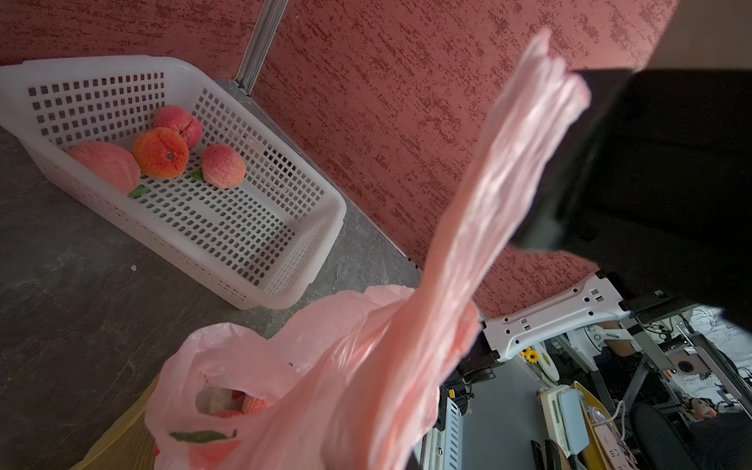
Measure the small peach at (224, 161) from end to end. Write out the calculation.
Physical size ≈ 6.5 cm
Edge pixels: (224, 145), (224, 188)
Size in pixels = 188 - 145 = 43 px
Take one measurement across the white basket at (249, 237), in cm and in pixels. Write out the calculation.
Physical size ≈ 25.8 cm
Edge pixels: (119, 228), (217, 84)
Size in pixels = √((217 - 119)² + (228 - 84)²) = 174 px
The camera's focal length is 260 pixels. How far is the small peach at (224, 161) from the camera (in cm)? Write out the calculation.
Depth = focal length · physical size / size in pixels = 260 · 6.5 / 43 = 39.3 cm
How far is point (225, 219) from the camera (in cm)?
42.8
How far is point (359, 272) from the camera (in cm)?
57.6
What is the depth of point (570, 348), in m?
1.147
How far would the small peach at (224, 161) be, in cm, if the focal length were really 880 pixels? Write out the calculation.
Depth = focal length · physical size / size in pixels = 880 · 6.5 / 43 = 133.0 cm
